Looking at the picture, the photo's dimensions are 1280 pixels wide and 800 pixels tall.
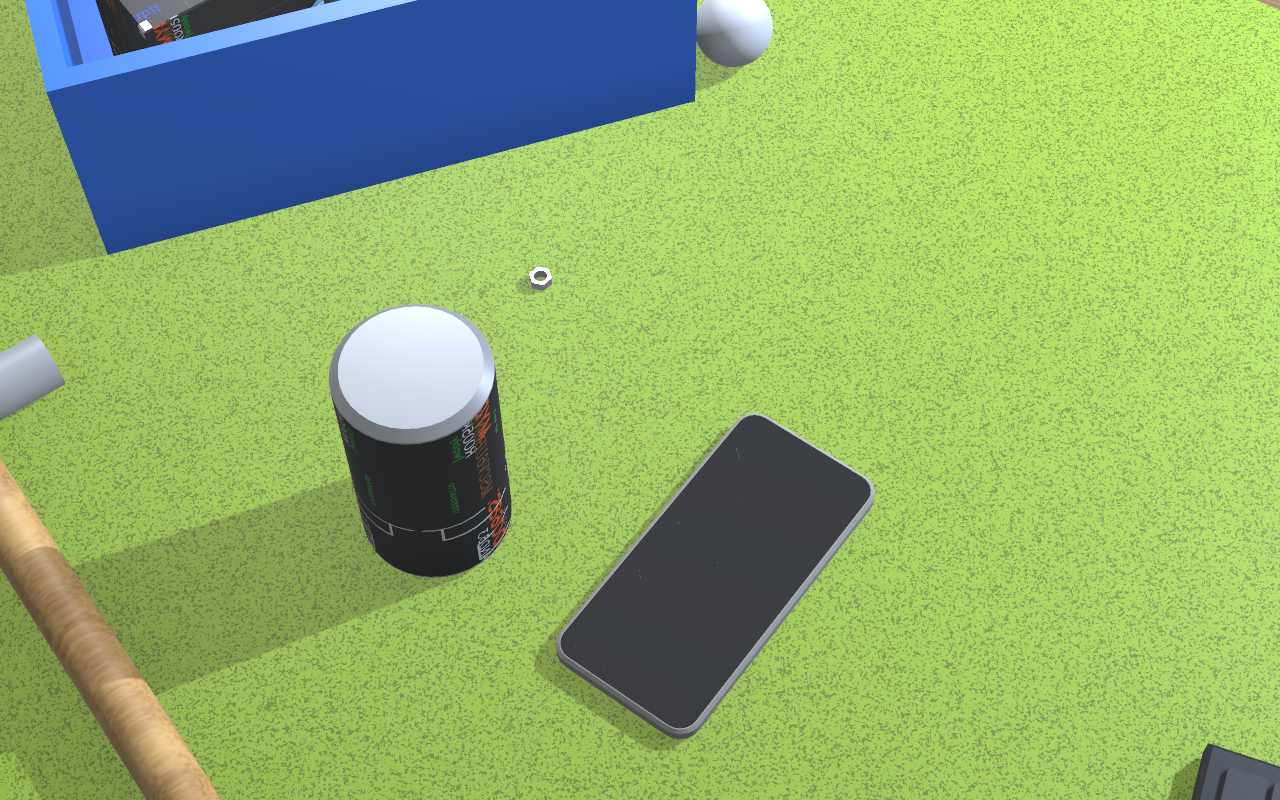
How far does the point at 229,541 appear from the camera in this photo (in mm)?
931

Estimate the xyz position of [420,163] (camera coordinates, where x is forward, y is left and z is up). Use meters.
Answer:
(1.034, 0.108, 0.116)

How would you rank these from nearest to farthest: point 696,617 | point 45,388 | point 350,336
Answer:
point 350,336, point 696,617, point 45,388

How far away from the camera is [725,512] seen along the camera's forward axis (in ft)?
3.042

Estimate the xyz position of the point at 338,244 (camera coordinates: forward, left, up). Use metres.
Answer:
(1.017, 0.146, 0.075)

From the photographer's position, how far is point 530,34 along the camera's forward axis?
983 mm

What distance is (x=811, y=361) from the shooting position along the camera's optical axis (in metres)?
0.979

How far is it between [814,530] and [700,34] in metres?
0.278

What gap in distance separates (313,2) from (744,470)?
313mm

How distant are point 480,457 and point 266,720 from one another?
0.149 meters

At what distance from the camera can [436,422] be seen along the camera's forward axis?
0.820 m

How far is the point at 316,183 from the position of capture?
1.021 metres

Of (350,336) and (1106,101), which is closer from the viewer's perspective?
(350,336)

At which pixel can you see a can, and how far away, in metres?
[423, 438], 0.819 metres

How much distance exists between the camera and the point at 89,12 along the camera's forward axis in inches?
43.08

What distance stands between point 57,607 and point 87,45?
336mm

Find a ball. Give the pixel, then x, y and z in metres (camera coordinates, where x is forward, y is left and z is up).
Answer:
(733, 31), at (1.043, -0.046, 0.183)

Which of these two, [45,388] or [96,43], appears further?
[96,43]

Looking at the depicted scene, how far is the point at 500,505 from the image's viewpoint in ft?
2.959
